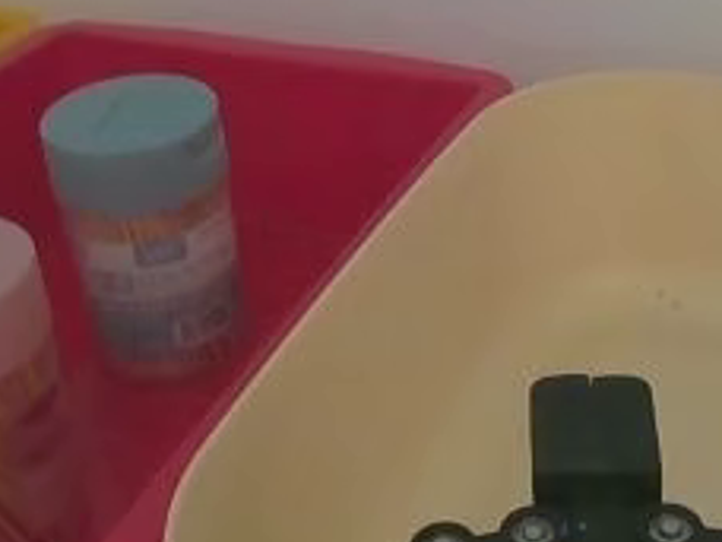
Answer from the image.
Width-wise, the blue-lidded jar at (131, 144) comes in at 4.3cm.
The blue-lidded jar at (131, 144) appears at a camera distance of 33.4cm.
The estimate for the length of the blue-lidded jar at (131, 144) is 8.9cm.
